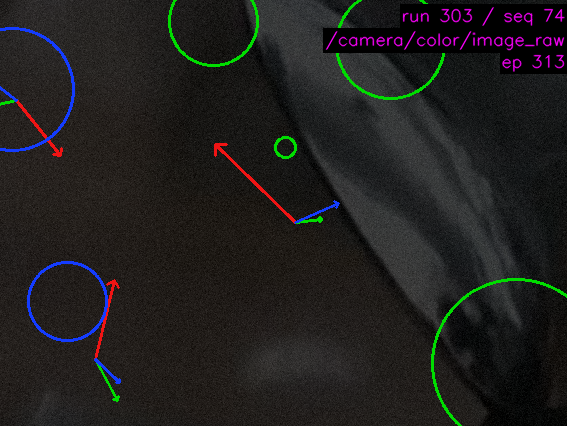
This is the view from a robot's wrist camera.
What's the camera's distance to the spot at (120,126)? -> Roughly 26.3 centimeters from the viewpoint.
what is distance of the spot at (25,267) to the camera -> That's 23.5 centimeters.
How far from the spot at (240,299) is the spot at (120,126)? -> Around 6.3 centimeters, point to point.
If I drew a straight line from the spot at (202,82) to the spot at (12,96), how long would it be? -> Around 6.0 centimeters, point to point.
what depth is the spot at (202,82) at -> It's 23.3 centimeters away.
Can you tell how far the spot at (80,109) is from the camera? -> I'd say 26.4 centimeters.
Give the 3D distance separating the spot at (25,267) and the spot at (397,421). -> About 10.1 centimeters, straight-line.
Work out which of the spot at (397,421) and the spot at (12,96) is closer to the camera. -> The spot at (397,421) is in front.
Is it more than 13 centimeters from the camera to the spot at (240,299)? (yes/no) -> yes
